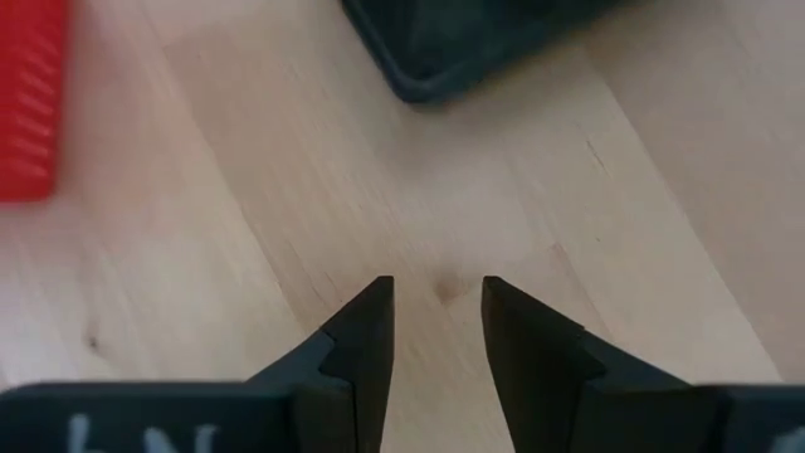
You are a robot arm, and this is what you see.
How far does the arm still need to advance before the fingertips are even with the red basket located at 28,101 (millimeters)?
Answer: About 39 millimeters along the axis.
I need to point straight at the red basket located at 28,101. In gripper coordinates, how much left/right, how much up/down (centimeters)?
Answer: Go 13.0 centimeters to the left and 4.8 centimeters up.
